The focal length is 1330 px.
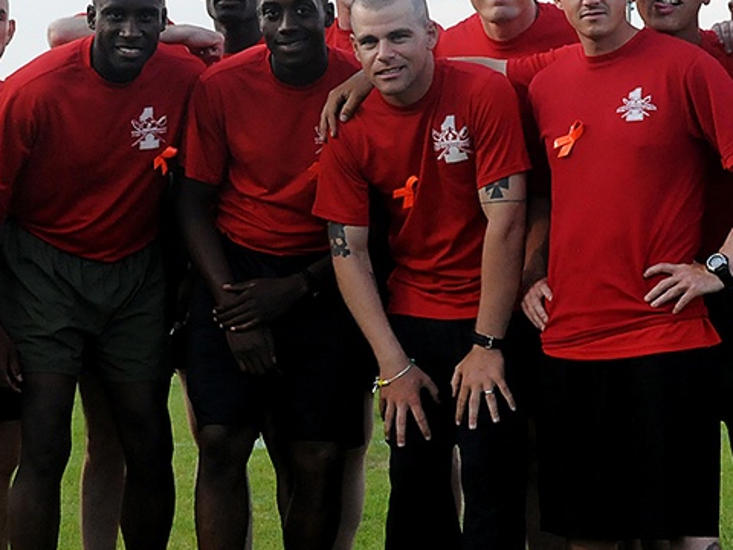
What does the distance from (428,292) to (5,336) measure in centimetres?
164

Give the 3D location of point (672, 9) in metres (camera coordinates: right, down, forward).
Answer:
(1.13, -0.98, 5.00)

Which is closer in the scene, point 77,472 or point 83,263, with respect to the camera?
point 83,263

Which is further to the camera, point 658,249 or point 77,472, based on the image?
point 77,472

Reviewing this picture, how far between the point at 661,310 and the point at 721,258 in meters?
0.26

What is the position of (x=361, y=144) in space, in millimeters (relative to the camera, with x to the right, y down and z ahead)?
(-21, -474, 4832)

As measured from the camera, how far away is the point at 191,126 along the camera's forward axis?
514 cm

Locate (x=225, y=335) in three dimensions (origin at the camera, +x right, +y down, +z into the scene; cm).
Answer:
(-54, 23, 504)

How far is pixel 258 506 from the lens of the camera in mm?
9833

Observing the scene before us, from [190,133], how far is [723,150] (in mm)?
1992

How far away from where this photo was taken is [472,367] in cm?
468

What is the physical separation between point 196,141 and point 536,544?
221cm

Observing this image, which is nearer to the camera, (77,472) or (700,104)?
(700,104)

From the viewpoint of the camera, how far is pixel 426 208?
190 inches

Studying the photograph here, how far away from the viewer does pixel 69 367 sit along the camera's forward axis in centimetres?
516

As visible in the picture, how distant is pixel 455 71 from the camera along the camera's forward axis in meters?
4.84

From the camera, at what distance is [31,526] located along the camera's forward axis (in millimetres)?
5008

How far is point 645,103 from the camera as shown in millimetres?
4529

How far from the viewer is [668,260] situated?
4.51m

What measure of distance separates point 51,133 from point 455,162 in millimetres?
1599

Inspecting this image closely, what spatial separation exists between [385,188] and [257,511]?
5266 millimetres
